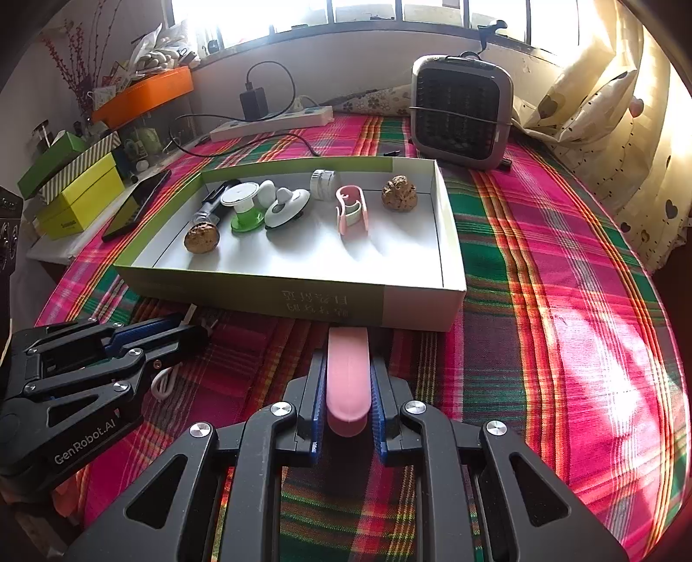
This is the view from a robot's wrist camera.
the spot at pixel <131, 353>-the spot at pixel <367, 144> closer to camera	the spot at pixel <131, 353>
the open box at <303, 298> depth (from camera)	13.1 centimetres
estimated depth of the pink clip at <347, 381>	10.0 centimetres
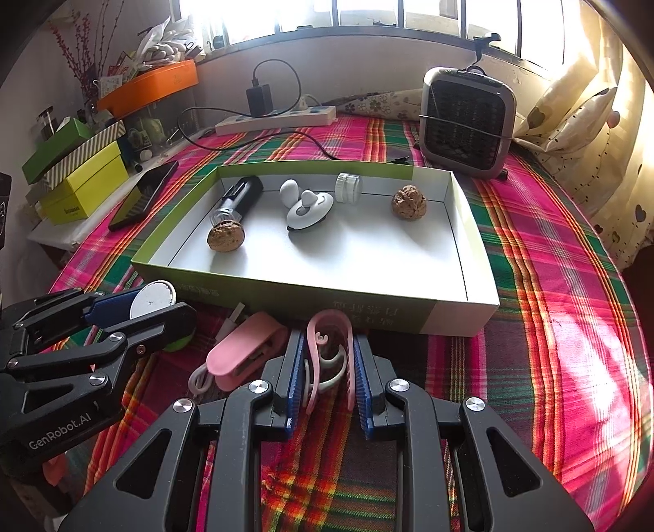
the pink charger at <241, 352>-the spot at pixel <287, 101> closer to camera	the pink charger at <241, 352>
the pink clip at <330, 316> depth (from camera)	11.9 centimetres
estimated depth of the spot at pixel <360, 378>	8.6 centimetres
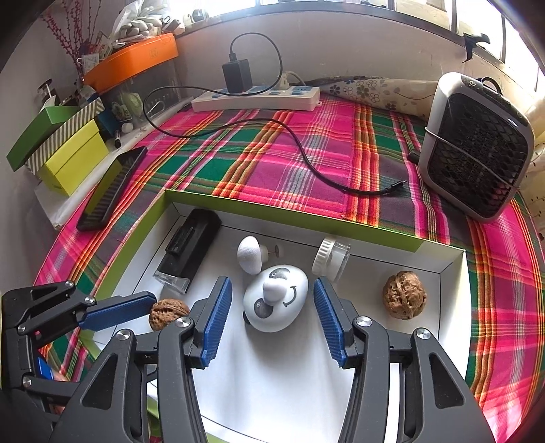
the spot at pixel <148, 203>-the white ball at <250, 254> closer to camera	the white ball at <250, 254>
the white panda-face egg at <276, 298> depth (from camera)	11.1 centimetres
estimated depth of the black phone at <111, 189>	22.6 centimetres
